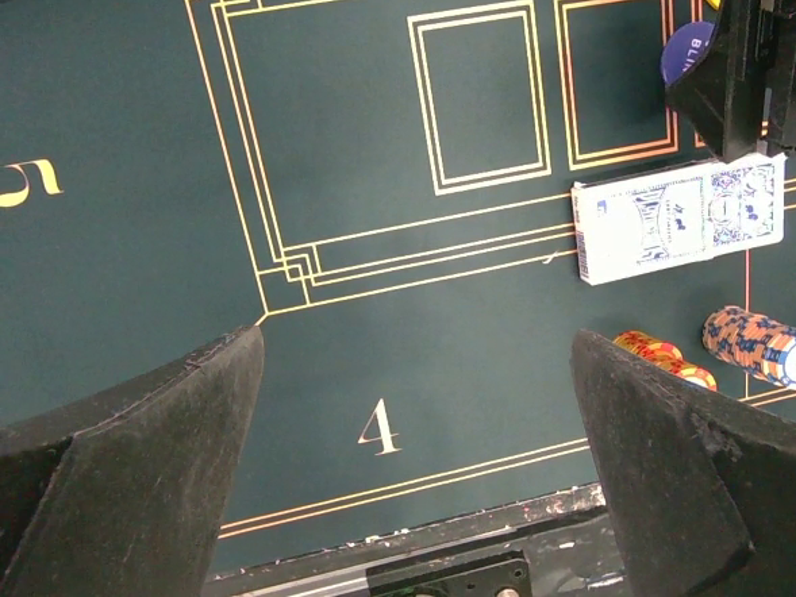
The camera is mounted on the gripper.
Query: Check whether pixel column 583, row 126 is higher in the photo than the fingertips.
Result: yes
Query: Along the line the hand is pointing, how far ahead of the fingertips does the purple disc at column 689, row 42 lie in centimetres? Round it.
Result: 25
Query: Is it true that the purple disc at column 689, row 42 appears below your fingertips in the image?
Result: no
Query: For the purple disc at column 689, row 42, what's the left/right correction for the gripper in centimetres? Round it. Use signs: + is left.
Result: -17
